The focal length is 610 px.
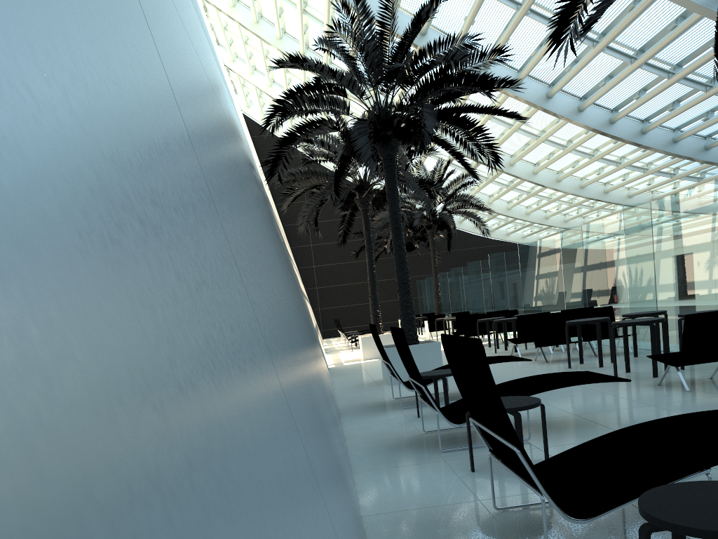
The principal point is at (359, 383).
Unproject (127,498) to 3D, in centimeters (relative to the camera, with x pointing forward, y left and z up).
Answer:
(45, 17, -8)

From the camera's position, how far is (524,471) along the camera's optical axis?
3152 mm

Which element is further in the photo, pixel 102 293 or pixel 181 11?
pixel 181 11

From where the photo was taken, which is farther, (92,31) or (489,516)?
(489,516)

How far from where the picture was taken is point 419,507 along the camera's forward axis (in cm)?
409

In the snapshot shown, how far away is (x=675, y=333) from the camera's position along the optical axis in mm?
10496

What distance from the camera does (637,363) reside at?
32.0 ft

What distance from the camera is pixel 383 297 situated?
1407 inches

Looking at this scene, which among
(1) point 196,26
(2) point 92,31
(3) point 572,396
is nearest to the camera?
(2) point 92,31

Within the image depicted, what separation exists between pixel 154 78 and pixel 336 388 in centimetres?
979

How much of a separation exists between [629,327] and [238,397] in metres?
12.4

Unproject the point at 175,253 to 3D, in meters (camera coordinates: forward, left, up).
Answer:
(0.96, 0.29, 0.20)

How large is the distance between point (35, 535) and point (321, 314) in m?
35.6

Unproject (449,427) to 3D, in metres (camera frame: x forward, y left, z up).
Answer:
(6.59, -0.98, -0.47)

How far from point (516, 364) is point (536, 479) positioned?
903 cm

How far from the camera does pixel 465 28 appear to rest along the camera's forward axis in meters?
15.1

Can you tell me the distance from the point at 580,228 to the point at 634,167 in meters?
8.76

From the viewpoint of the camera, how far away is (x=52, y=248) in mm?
476

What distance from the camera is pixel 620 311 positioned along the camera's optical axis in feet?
40.3

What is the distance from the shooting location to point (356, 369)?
1444cm

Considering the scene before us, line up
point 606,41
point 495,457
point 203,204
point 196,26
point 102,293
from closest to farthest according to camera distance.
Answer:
point 102,293 < point 203,204 < point 495,457 < point 196,26 < point 606,41

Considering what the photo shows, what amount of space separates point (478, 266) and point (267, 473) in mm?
21867
